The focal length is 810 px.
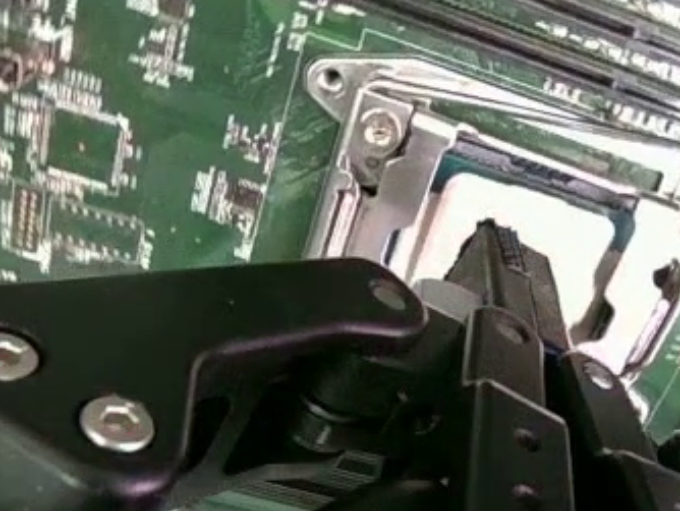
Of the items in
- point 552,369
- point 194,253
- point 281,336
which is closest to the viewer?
point 281,336

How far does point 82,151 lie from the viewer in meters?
0.18

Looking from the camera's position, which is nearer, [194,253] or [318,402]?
[318,402]

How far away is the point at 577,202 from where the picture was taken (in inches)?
6.62

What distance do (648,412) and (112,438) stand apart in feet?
0.52

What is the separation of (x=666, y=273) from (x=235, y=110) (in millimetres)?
102

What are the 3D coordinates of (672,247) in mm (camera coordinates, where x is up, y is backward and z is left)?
(2, -172, -74)

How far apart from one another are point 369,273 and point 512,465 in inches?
1.62

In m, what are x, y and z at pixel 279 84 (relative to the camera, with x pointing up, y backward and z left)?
(0.034, -0.170, 0.012)

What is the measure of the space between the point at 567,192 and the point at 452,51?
3.8cm

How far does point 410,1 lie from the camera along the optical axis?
158 millimetres

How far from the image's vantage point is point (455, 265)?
16.4 centimetres

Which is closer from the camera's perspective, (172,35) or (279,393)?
(279,393)

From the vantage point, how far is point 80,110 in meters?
0.18

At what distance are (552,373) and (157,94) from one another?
10.0 centimetres

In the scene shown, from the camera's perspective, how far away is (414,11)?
0.16 m

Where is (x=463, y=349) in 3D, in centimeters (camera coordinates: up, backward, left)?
(-1.3, -11.4, -1.8)

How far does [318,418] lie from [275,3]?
8.9cm

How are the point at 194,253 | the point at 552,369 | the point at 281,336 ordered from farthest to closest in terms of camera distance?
the point at 194,253 → the point at 552,369 → the point at 281,336

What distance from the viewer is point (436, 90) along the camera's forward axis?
164mm

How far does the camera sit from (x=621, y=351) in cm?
17.4

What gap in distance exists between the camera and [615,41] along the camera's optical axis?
157 millimetres

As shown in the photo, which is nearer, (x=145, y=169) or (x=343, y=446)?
(x=343, y=446)
